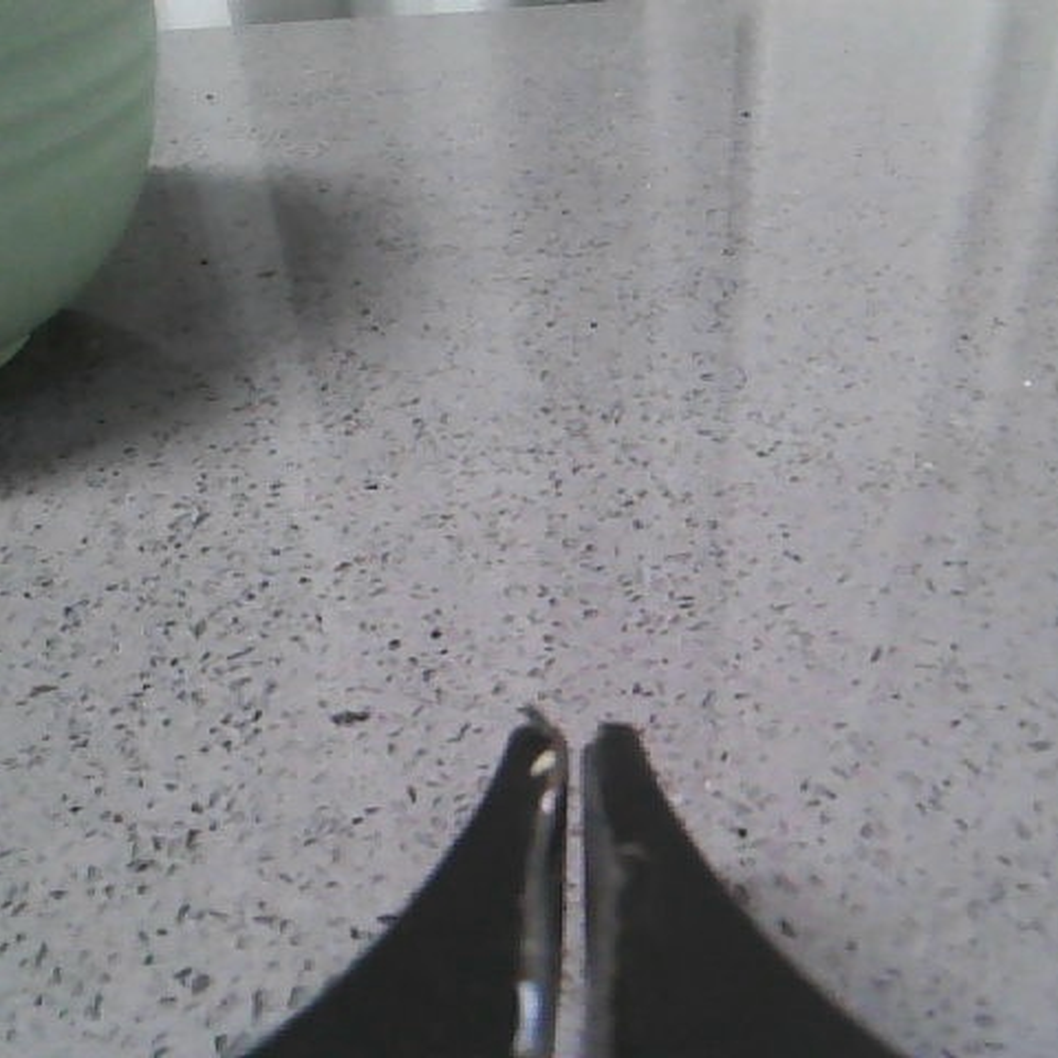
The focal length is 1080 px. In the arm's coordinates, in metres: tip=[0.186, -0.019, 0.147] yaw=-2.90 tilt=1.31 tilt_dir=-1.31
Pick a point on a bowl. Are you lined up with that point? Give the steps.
Bowl: at (1, 109)
Where the gripper would land if lowered vertically: (600, 999)
Offset right in the picture ~ -0.103 m
Offset up in the picture ~ 0.137 m
Picture right, in the arm's axes = (cos(yaw), sin(yaw)) = (cos(-2.90), sin(-2.90)) = (-0.971, -0.239)
Picture up, in the arm's axes = (-sin(yaw), cos(yaw)) = (0.239, -0.971)
Move = offset right * picture right + offset up * picture up = -0.103 * (-0.971, -0.239) + 0.137 * (0.239, -0.971) = (0.133, -0.108) m
Goal = tip + move = (0.186, -0.019) + (0.133, -0.108) = (0.319, -0.127) m
Length of the move = sqrt(0.133**2 + (-0.108)**2) = 0.171 m
Lined up (within 0.02 m)? 0.171 >= 0.02, so no
